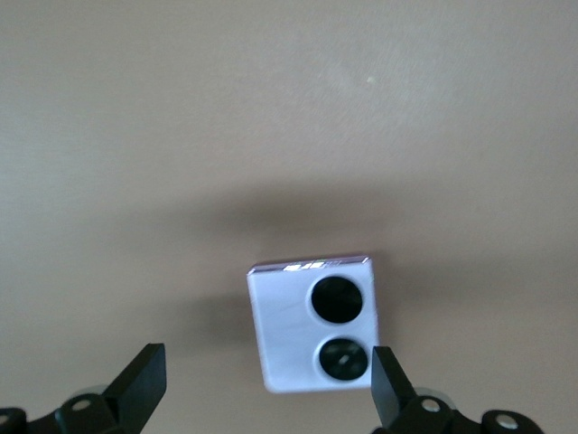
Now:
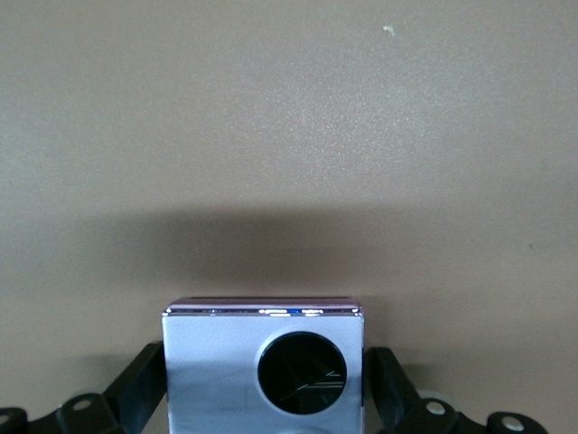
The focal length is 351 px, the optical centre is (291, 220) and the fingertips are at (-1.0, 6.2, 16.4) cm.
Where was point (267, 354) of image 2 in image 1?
[313, 291]
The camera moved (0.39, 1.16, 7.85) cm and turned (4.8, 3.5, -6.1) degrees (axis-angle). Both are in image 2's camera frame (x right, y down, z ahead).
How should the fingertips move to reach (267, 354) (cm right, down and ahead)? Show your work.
Match in image 1: (313, 291)
Lens distortion: small
Without the rotation = (313, 291) rotated by (-4.8, -3.5, 6.1) degrees = (282, 323)
Shift in y = 323 - 354 = -31 px
Pixels from centre = 323 - 220 = 103 px
Depth = (focal length × move down - pixels from centre × move ahead) / shift = (351 × 1.16 - 103 × 7.85) / (-31) = (407.16 - 808.55) / (-31) = -401.39 / (-31) = 12.9 cm
Right of the camera = (x - centre x) × depth / focal length = (267 - 291) × 12.9 / 351 = -0.9 cm
Down from the camera = (y - centre y) × depth / focal length = (354 - 220) × 12.9 / 351 = 4.9 cm
Offset = (right, down, depth) - fingertips = (-0.9, 4.9, 12.9) - (-1.0, 6.2, 16.4) = (0.1, -1.3, -3.5) cm
If I closed now, would that point be between the fingertips? maybe
